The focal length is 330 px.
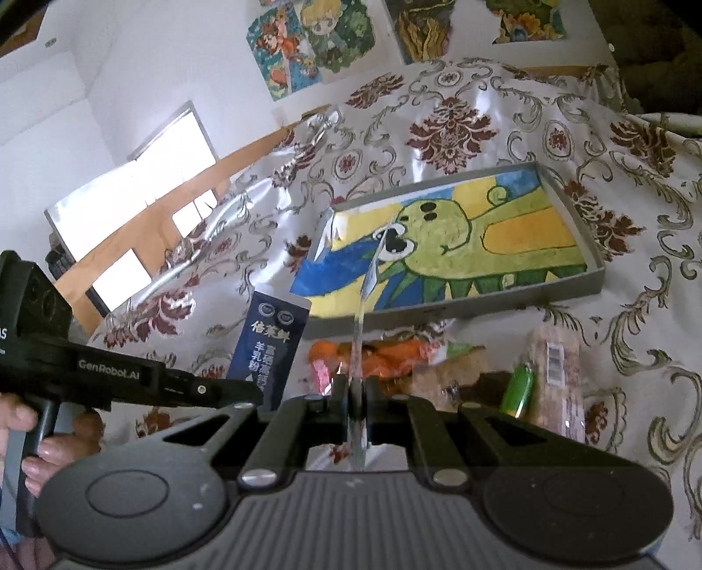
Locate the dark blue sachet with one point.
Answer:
(272, 351)

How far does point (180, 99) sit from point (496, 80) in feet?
4.99

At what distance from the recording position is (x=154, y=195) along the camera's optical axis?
1860 millimetres

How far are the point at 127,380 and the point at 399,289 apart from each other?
1.024 ft

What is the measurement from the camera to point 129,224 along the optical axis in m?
0.54

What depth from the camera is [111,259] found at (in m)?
0.51

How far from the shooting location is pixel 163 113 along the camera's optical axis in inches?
52.95

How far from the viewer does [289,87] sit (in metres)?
1.03

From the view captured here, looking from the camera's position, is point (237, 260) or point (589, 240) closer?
point (589, 240)

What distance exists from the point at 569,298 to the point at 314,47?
115.6 cm

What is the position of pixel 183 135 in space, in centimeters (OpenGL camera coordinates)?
(-93.0, 91.2, -140.7)

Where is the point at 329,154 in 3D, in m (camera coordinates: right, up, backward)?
(-0.053, 0.307, -0.618)

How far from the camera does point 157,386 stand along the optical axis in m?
0.14

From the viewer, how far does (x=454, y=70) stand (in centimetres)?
55.9

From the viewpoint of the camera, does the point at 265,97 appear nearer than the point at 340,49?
No

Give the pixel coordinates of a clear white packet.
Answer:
(357, 341)

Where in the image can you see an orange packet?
(386, 351)

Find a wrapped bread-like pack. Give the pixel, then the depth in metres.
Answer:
(555, 368), 0.185 metres

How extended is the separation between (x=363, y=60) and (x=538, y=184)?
831 mm

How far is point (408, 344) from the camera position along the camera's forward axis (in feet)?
0.89

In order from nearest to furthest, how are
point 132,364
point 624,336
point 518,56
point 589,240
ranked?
point 132,364 → point 624,336 → point 589,240 → point 518,56
